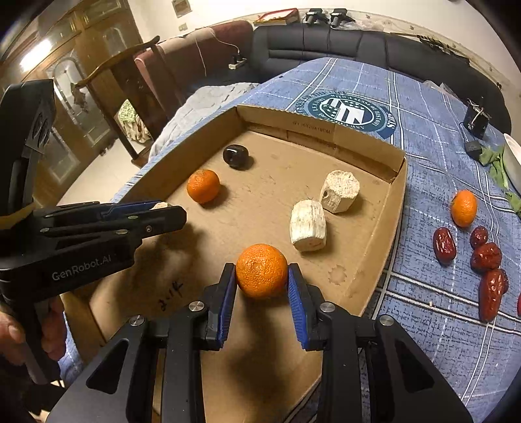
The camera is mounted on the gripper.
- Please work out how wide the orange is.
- about 2.9 cm
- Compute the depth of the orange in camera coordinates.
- about 10.5 cm
